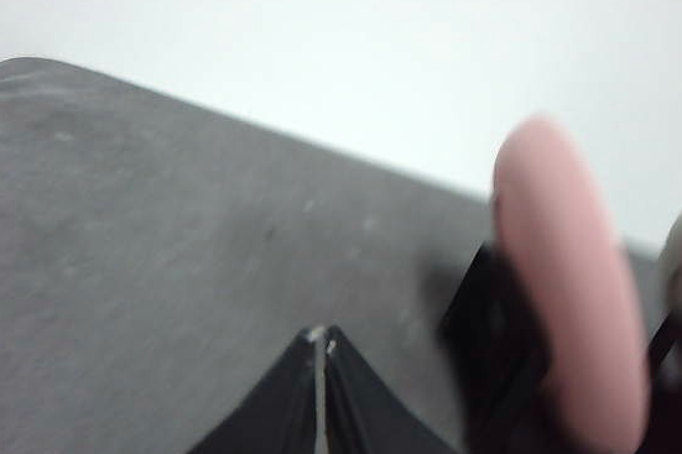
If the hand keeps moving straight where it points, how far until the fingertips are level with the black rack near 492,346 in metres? 0.196
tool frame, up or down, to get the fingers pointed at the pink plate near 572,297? down
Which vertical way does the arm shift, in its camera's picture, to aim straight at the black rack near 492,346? down
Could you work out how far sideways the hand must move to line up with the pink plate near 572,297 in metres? 0.120 to the right
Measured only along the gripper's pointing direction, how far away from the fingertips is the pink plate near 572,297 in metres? 0.136
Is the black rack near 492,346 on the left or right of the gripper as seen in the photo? right
